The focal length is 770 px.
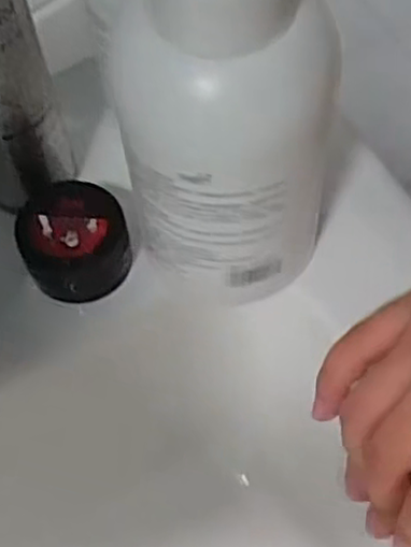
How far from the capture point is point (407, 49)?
4.917 ft

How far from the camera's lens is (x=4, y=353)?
0.373m

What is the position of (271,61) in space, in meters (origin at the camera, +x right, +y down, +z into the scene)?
(0.020, -0.061, 0.244)

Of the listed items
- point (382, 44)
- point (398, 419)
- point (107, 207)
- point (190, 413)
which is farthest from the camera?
point (382, 44)

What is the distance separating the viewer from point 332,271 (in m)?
0.353

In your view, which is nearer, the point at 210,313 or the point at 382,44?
the point at 210,313

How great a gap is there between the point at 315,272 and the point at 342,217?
0.092ft

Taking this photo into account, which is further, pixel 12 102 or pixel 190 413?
pixel 190 413

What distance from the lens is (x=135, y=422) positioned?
38.4cm

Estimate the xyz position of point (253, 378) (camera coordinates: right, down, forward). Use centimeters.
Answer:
(2.3, 5.1, 36.9)

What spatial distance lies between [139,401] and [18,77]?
156 mm

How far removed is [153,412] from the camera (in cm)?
38.2

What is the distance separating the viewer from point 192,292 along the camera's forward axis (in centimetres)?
35.2

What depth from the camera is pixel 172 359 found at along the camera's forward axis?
0.370 metres

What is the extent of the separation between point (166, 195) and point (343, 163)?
11.4 cm

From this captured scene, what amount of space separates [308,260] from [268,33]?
0.130 metres

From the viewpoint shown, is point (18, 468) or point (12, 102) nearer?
point (12, 102)

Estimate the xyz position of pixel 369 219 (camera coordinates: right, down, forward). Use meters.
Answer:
(0.075, -0.023, 0.361)

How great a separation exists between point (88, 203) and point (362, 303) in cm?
12.9

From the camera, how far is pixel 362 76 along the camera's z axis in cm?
149.7

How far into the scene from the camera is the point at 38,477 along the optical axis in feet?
1.273

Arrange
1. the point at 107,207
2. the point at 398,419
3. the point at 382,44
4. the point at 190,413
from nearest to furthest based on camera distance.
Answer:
1. the point at 398,419
2. the point at 107,207
3. the point at 190,413
4. the point at 382,44
